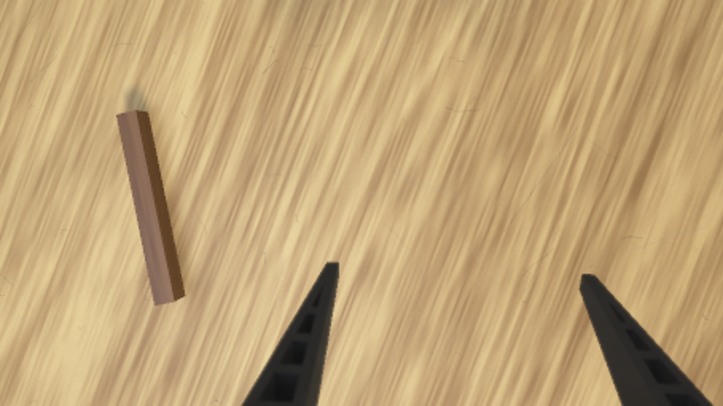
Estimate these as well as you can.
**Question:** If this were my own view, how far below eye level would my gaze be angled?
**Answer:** Around 81°

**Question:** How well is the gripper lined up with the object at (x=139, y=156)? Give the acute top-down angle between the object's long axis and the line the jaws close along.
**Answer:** Around 75°

